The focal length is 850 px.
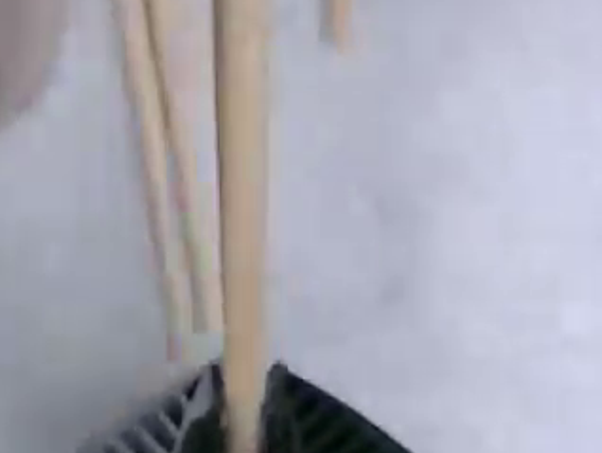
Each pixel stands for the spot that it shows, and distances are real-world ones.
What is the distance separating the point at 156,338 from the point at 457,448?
0.233ft

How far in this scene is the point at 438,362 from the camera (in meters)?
0.18

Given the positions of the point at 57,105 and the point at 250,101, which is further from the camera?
the point at 57,105

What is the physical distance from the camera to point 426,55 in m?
0.17

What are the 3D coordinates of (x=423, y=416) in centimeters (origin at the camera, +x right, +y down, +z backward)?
(2.7, 4.2, -18.7)

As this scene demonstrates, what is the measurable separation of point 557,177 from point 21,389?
12.9 cm

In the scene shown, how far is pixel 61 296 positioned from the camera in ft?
0.63

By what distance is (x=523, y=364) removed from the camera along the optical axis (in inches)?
7.09

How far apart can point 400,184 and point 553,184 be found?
0.03m

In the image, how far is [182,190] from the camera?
17.9 cm

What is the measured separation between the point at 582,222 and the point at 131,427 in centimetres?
10.2

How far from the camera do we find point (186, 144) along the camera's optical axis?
0.18 metres

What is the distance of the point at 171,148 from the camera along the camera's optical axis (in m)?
0.18

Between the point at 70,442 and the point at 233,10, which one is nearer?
the point at 233,10

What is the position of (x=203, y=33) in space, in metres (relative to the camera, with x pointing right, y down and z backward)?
(-0.019, -0.038, -0.171)

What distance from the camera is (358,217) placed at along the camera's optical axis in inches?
6.97

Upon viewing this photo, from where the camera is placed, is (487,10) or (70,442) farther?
(70,442)

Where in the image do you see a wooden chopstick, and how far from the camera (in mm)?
(243,129), 116 mm
